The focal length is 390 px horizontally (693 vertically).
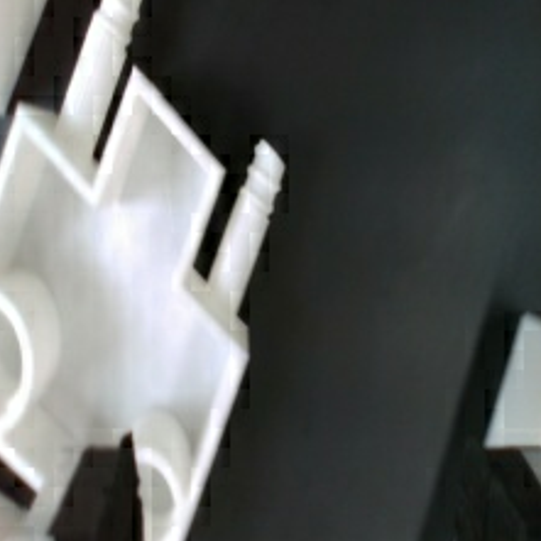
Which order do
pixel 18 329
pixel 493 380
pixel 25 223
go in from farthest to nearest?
pixel 493 380 → pixel 25 223 → pixel 18 329

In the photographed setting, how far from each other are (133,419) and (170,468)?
0.03m

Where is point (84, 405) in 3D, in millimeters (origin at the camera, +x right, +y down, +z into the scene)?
(-87, 35, 182)

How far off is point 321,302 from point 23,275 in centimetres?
13.4

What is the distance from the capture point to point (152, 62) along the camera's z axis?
6.82 inches

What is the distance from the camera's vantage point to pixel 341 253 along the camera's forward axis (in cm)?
18.7

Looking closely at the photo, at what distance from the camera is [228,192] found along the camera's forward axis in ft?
0.59

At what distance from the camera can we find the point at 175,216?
6.99 inches

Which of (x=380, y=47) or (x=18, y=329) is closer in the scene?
(x=18, y=329)

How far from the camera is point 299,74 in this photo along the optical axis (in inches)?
7.04

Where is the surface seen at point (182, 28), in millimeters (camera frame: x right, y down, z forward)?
(-39, -61, 173)

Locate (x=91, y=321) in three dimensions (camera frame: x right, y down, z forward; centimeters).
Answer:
(-8.2, 1.3, 17.9)

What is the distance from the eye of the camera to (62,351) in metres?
0.18

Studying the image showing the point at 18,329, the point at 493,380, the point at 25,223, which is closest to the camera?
the point at 18,329

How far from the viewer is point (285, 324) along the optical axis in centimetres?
18.7

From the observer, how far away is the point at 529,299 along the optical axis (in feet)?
0.64

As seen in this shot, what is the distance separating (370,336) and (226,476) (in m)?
0.08

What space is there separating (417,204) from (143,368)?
5.44 inches

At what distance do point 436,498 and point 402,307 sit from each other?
6.0 centimetres

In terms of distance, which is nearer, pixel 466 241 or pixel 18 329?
pixel 18 329

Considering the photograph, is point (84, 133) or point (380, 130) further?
point (380, 130)

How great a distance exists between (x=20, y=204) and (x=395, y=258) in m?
0.17

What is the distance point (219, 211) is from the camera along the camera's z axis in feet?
0.59
